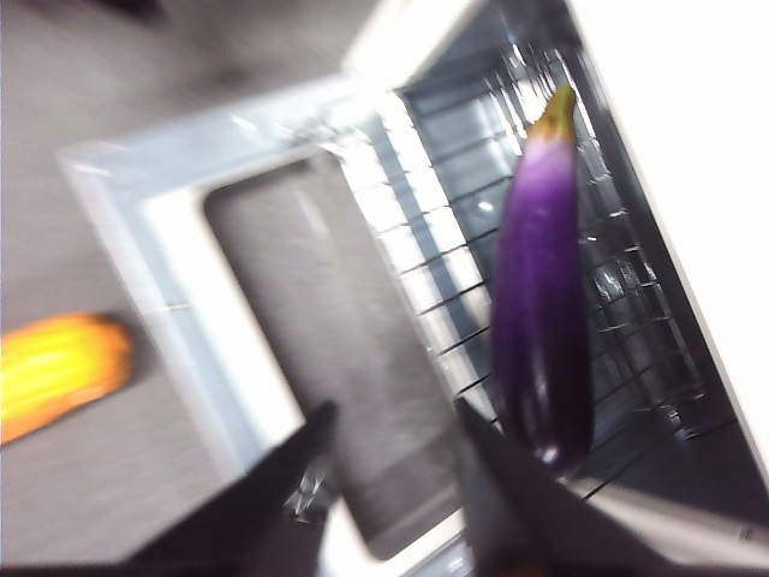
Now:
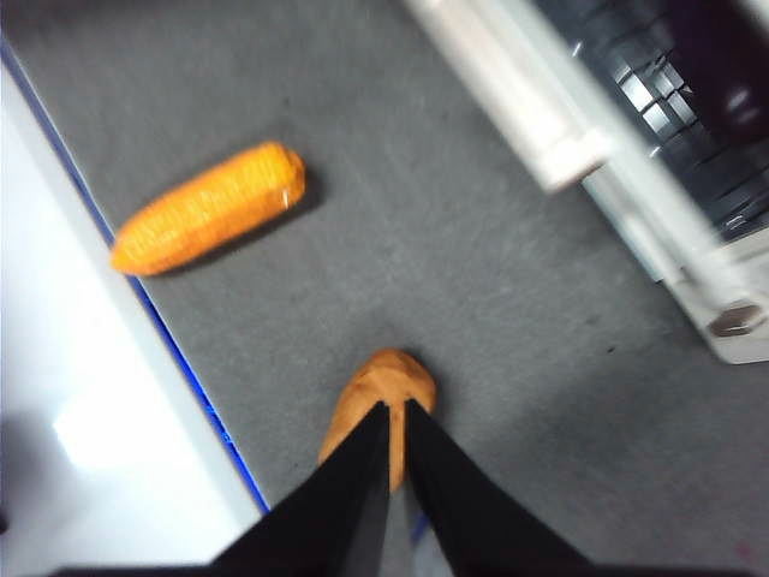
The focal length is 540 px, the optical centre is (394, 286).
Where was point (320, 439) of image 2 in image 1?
out of view
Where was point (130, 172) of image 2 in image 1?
out of view
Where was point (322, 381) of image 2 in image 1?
out of view
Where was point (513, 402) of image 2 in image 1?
out of view
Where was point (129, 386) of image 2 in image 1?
out of view
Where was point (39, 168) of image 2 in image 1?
out of view
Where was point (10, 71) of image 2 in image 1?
out of view
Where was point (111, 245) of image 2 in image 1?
out of view
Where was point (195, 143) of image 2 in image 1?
out of view
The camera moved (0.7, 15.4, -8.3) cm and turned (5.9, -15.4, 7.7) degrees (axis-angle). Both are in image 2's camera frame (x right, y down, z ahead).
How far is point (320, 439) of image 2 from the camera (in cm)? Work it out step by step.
Match in image 1: out of view, so can't triangulate
Depth by eye: about 35.6 cm
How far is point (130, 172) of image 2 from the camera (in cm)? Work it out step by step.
Match in image 1: out of view, so can't triangulate
Depth by eye: about 38.3 cm
